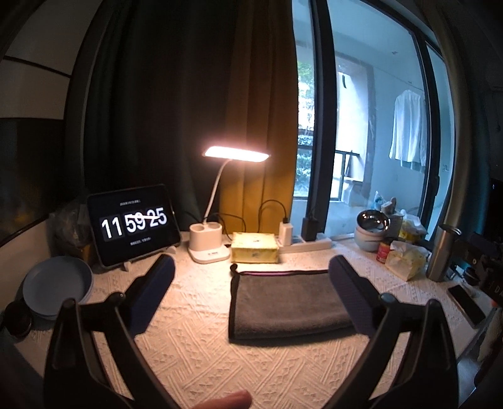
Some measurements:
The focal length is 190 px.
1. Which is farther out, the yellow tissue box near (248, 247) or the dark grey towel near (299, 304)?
Of the pair the yellow tissue box near (248, 247) and the dark grey towel near (299, 304), the one farther out is the yellow tissue box.
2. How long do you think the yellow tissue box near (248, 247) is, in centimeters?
The object referred to as the yellow tissue box near (248, 247) is roughly 12.2 cm long.
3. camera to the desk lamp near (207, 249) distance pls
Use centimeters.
Measured from the camera, the desk lamp near (207, 249) is 51.0 cm away.
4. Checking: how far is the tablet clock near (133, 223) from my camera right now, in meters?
The tablet clock near (133, 223) has a depth from the camera of 0.434 m.
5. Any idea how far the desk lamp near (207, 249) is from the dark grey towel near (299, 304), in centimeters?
The direct distance between the desk lamp near (207, 249) and the dark grey towel near (299, 304) works out to 28.9 cm.
